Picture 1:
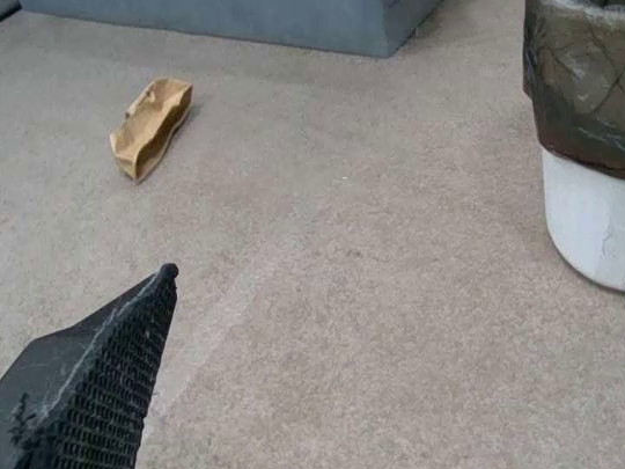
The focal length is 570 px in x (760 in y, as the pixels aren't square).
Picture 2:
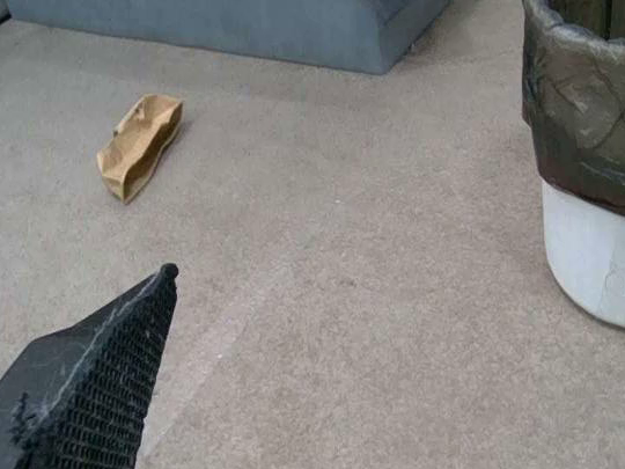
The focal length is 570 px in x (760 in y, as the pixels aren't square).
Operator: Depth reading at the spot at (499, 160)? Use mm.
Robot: approximately 845 millimeters
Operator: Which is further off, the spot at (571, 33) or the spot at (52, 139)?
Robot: the spot at (52, 139)
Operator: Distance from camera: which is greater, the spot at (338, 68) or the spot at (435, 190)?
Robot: the spot at (338, 68)
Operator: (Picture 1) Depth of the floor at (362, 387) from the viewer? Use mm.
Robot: approximately 631 millimeters
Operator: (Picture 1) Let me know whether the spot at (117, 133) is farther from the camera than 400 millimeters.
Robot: yes
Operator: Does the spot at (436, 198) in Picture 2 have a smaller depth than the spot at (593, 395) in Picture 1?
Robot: no
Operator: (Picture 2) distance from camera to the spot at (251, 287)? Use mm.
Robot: approximately 790 millimeters
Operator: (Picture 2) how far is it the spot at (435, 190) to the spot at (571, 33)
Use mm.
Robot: approximately 378 millimeters
